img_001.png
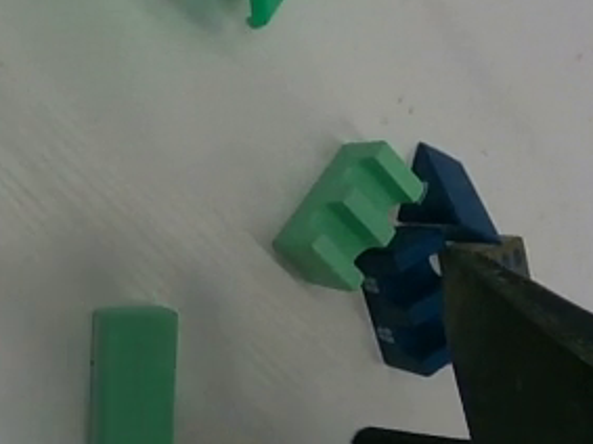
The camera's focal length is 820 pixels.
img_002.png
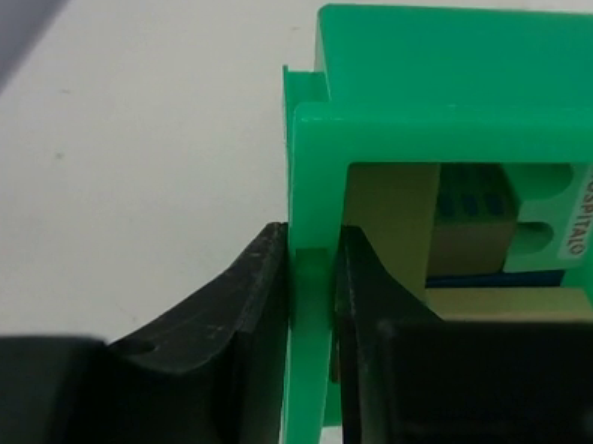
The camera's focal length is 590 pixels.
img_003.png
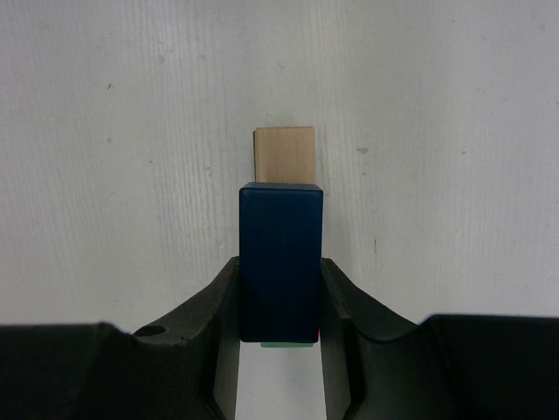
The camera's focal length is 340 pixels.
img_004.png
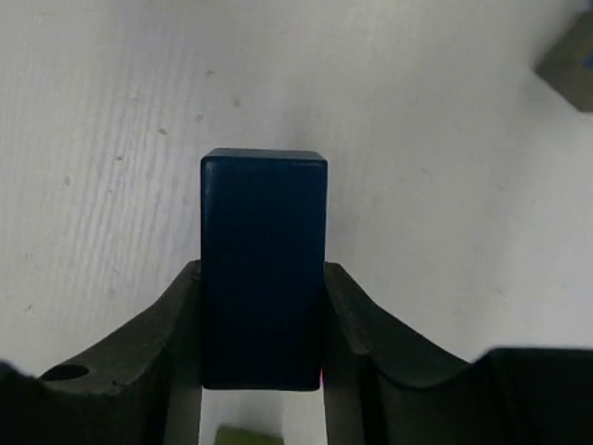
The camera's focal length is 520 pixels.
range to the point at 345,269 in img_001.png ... 13.4 inches
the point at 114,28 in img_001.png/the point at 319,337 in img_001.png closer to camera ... The point at 114,28 in img_001.png
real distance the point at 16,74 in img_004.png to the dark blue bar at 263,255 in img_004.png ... 5.5 inches
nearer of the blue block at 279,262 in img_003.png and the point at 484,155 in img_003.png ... The blue block at 279,262 in img_003.png
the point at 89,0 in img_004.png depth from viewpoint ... 7.5 inches
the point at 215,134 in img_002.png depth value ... 14.9 inches
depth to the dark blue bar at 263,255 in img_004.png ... 5.0 inches
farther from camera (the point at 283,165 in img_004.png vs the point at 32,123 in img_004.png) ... The point at 32,123 in img_004.png
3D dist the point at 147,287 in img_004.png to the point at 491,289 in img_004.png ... 5.5 inches
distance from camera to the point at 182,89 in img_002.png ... 15.6 inches
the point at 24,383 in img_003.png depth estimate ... 1.2 inches
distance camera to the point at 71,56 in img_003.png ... 7.8 inches
